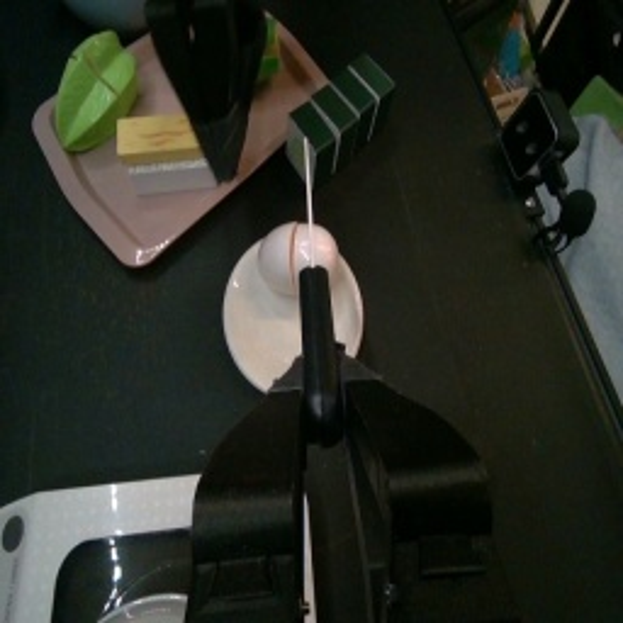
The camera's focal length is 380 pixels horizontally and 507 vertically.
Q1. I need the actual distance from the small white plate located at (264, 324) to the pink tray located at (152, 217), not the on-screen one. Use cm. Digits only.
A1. 10.6

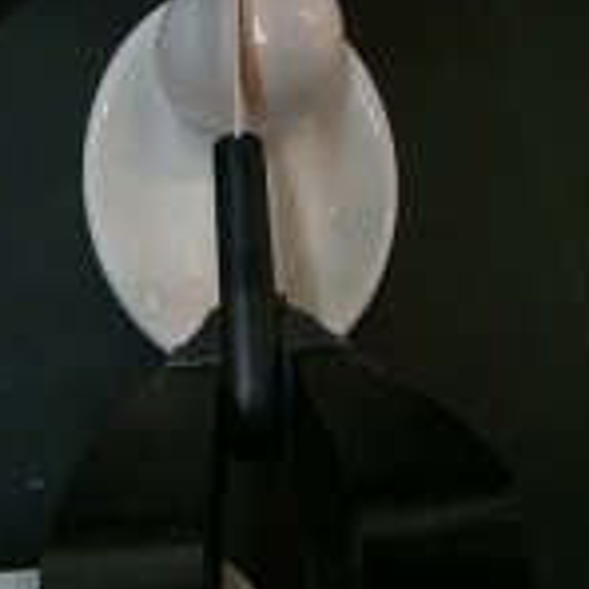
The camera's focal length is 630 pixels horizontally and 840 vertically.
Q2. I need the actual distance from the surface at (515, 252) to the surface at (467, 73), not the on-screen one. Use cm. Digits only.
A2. 5.0

